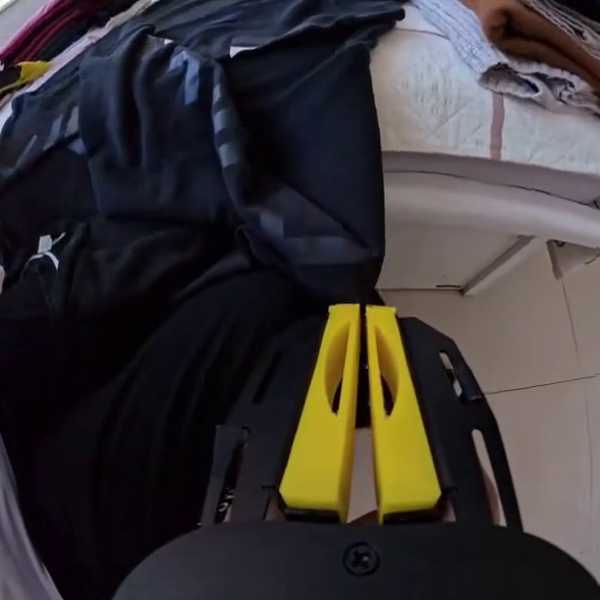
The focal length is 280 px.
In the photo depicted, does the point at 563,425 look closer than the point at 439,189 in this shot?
No

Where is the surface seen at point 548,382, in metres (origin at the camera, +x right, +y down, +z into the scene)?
(0.892, 0.276, 0.730)

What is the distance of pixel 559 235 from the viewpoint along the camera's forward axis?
14.11 inches

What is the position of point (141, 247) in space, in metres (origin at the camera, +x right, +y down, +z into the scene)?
(-0.149, -0.052, 0.250)

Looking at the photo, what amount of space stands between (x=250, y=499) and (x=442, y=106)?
0.370 meters

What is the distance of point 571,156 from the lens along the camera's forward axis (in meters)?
0.237

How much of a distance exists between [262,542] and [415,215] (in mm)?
401

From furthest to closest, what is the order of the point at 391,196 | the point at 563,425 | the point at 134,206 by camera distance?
the point at 563,425
the point at 391,196
the point at 134,206

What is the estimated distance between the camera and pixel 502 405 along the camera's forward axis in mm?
724

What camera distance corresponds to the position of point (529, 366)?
0.760 metres

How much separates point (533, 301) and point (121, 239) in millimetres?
1202

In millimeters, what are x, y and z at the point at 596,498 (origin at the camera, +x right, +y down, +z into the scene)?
(1170, 782, 516)

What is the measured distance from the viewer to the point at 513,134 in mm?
248

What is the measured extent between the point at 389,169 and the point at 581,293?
1.200 meters

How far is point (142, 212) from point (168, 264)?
0.069 metres

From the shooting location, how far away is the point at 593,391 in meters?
0.684

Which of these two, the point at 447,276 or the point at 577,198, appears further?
the point at 447,276

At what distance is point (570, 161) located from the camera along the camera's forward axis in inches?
9.46

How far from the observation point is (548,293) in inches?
33.12

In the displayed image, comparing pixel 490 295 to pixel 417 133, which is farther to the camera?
pixel 490 295

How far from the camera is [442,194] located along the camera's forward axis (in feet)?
1.121

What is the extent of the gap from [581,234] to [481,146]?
309 mm

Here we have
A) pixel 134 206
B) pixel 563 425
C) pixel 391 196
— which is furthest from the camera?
pixel 563 425
